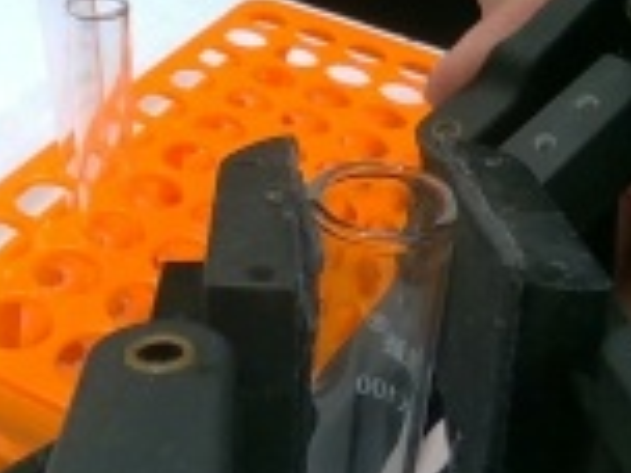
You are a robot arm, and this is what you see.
What's the camera's distance to point (x=404, y=97)? Answer in a sentence.
=> In camera coordinates, point (x=404, y=97) has a depth of 34.8 centimetres.
Between point (x=404, y=446) and point (x=620, y=138), which is further from where the shot was taken? Answer in a sentence.
=> Given point (x=620, y=138) and point (x=404, y=446), the farther one from the lens is point (x=620, y=138).
What depth would a depth sensor at the camera report for point (x=60, y=288)? Answer in a sentence.
=> Along the camera's viewing axis, point (x=60, y=288) is 24.2 centimetres out.
How far is point (x=404, y=97) away from point (x=462, y=354)? Answer in a sentence.
=> The estimated distance from point (x=462, y=354) to point (x=404, y=97) is 26.6 centimetres.
At what distance from the camera does point (x=500, y=163) appear? Answer in a sentence.
=> Point (x=500, y=163) sits 10.1 centimetres from the camera.
What's the as-the-crow-flies distance from point (x=620, y=138) to point (x=500, y=163)? Answer in a sentence.
=> Point (x=500, y=163) lies at a distance from point (x=620, y=138) of about 4.8 centimetres.
Estimate how far from the lens point (x=462, y=354) is. Answer in a sentence.
=> Point (x=462, y=354) appears at a camera distance of 9.0 centimetres.
Say the depth of point (x=545, y=68). Answer in a sentence.
=> Point (x=545, y=68) is at a depth of 14.4 centimetres.
